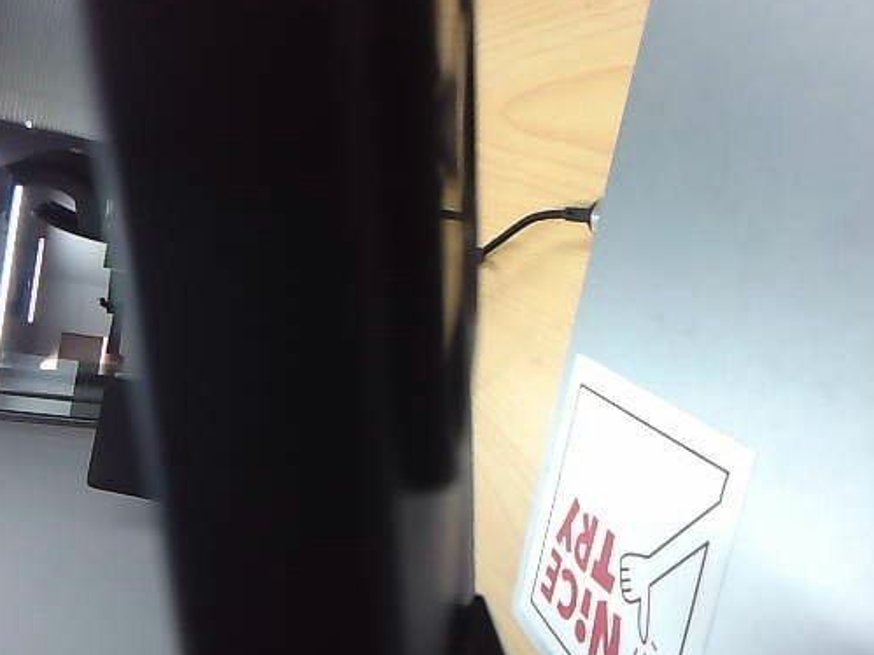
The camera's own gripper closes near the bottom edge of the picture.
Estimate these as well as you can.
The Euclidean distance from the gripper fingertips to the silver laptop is 11.7cm.
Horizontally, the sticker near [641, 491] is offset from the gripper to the right.
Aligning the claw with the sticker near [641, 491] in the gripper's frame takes 4.4cm to the right and 7.1cm down.
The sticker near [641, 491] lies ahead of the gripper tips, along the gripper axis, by 10.0cm.
